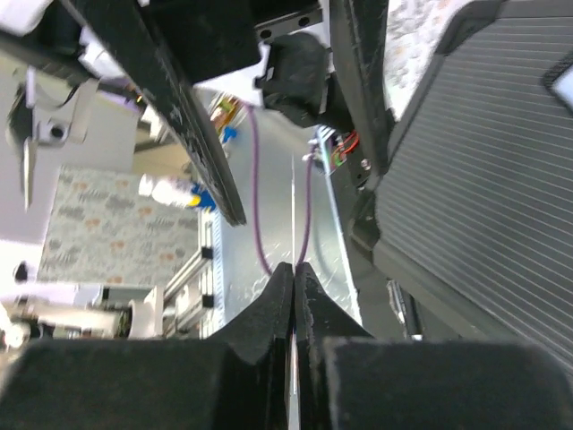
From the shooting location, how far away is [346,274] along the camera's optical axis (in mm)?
466

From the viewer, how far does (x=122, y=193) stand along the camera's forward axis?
2.22 metres

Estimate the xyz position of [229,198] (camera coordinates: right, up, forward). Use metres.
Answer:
(-0.024, 0.007, 0.163)

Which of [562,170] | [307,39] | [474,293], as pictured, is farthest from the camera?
[307,39]

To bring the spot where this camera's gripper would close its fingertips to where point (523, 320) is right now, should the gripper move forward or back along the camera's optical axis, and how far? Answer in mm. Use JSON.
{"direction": "forward", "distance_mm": 45}

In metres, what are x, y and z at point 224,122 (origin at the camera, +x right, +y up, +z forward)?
(-0.143, 0.214, 0.901)

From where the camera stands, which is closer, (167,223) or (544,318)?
(544,318)

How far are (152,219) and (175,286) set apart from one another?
136.7cm

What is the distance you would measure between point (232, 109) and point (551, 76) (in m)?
0.75

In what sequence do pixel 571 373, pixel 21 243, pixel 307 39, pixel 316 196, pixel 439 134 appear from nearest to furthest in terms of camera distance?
1. pixel 571 373
2. pixel 439 134
3. pixel 307 39
4. pixel 316 196
5. pixel 21 243

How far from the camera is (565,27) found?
8.28 inches

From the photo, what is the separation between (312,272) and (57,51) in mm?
430

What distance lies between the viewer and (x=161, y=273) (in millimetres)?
2080

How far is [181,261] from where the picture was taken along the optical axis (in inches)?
84.76

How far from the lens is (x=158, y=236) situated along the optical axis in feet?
7.15

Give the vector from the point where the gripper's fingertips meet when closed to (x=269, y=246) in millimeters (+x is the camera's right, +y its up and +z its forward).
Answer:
(-32, -32, 487)

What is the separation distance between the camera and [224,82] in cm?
42.9

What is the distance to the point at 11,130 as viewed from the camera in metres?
0.60

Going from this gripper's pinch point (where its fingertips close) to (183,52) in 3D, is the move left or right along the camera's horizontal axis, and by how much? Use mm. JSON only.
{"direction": "left", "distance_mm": 48}

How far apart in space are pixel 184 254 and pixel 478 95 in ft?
6.83

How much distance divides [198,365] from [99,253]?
2.20 meters

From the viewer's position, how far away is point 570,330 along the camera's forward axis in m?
0.18

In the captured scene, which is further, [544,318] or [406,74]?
[406,74]

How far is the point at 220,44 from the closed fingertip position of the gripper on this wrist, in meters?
0.10

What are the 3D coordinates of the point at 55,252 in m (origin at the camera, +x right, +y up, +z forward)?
(-1.146, -0.184, 1.934)

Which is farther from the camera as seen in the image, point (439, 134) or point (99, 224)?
point (99, 224)

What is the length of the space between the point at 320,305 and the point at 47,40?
45.6 cm
